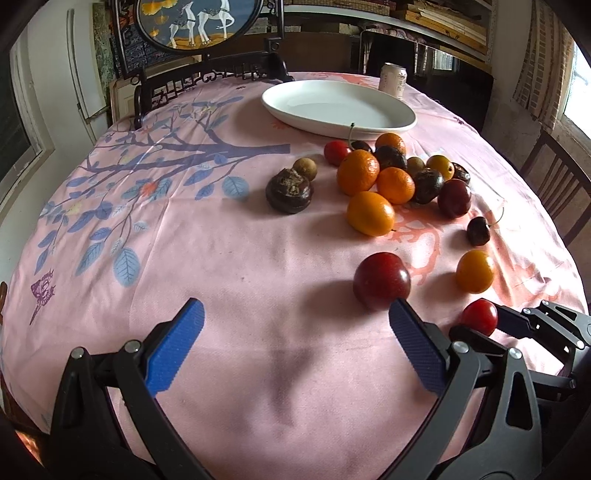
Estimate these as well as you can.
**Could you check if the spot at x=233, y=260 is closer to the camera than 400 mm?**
yes

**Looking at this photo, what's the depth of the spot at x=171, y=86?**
396 mm

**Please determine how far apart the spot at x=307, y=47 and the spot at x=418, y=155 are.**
1067 mm

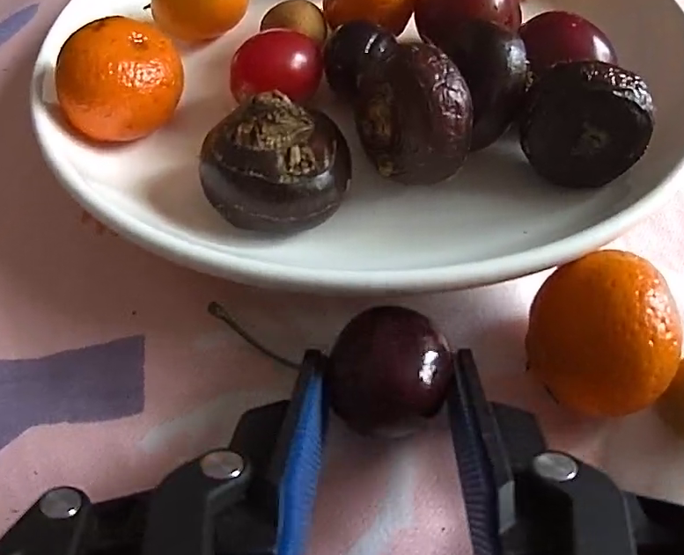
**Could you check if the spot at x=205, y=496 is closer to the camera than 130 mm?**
yes

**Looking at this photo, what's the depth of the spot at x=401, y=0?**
174 mm

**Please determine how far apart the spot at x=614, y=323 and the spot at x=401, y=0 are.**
134 mm

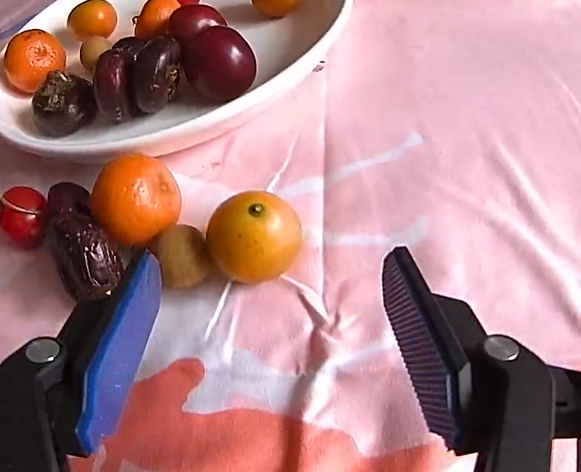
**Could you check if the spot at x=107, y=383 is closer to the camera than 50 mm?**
no

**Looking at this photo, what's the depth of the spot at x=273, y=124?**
238 mm

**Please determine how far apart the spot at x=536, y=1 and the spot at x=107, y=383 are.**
328 mm

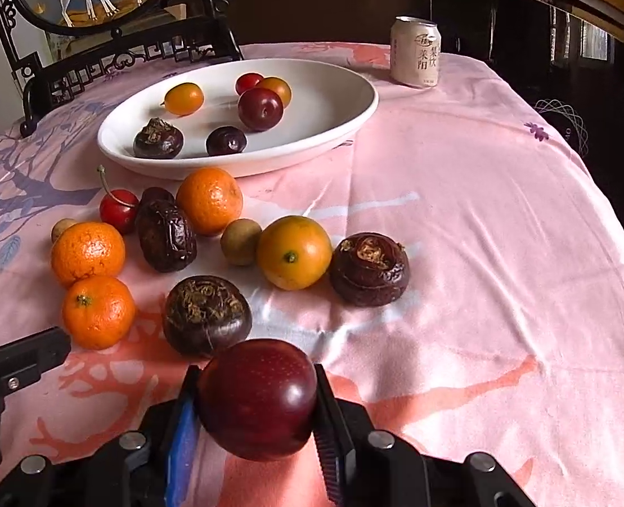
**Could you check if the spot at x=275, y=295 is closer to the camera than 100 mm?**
no

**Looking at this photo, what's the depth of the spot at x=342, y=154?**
264 mm

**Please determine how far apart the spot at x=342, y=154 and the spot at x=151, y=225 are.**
156 mm

